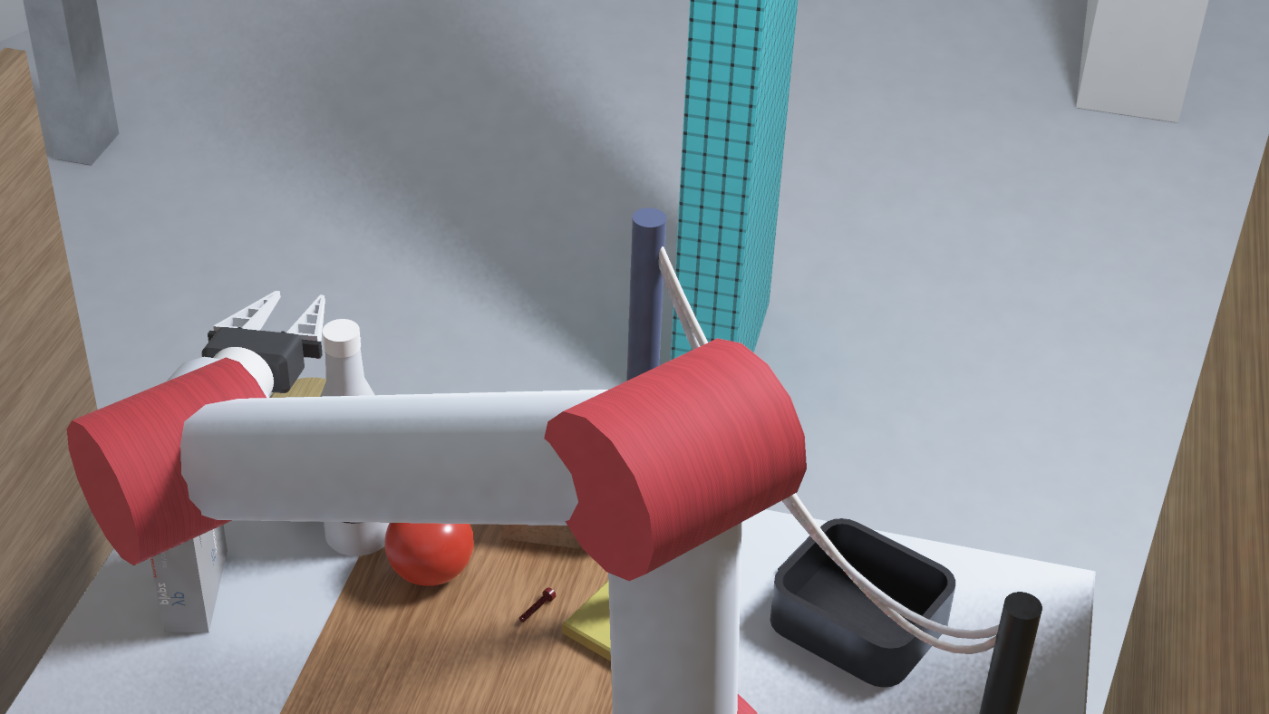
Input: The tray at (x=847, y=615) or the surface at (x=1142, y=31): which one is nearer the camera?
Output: The tray at (x=847, y=615).
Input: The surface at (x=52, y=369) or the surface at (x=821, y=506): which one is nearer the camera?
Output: The surface at (x=52, y=369).
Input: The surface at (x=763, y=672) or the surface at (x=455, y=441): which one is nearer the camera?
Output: The surface at (x=455, y=441).
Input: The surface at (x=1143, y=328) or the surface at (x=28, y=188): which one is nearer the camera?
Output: The surface at (x=28, y=188).
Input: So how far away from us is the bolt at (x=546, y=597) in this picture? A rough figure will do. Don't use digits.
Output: One hundred sixty centimetres.
